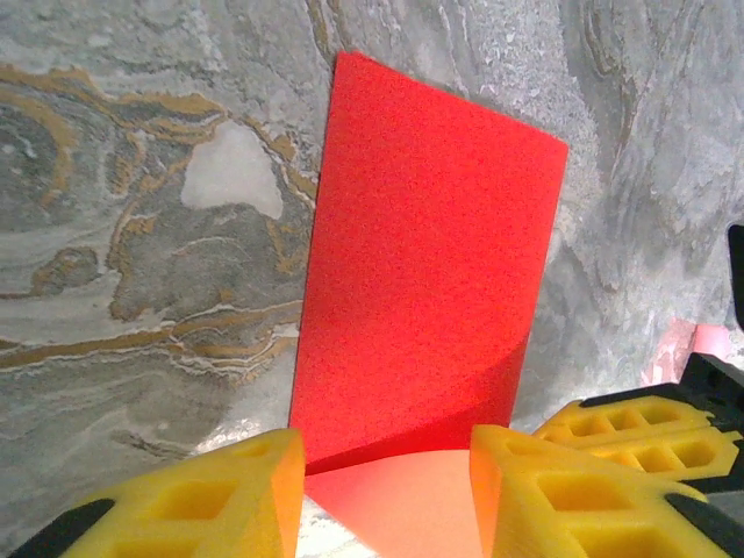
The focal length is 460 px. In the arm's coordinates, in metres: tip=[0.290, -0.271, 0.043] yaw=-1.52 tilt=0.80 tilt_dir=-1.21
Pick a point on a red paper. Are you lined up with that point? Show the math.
Red paper: at (437, 197)
Going straight down, the gripper lands at: (303, 403)
Error right in the picture ~ 0.047 m
Error up in the picture ~ 0.049 m
Picture right, in the arm's axes = (cos(yaw), sin(yaw)) = (cos(-1.52), sin(-1.52)) = (0.051, -0.999)
Picture up, in the arm's axes = (-sin(yaw), cos(yaw)) = (0.999, 0.051)
Move = error right * picture right + error up * picture up = 0.047 * (0.051, -0.999) + 0.049 * (0.999, 0.051) = (0.051, -0.044) m
Target = tip + move = (0.290, -0.271) + (0.051, -0.044) = (0.341, -0.315) m
Distance to move = sqrt(0.051**2 + (-0.044)**2) = 0.067 m
Lined up (within 0.02 m)? 0.067 >= 0.02, so no
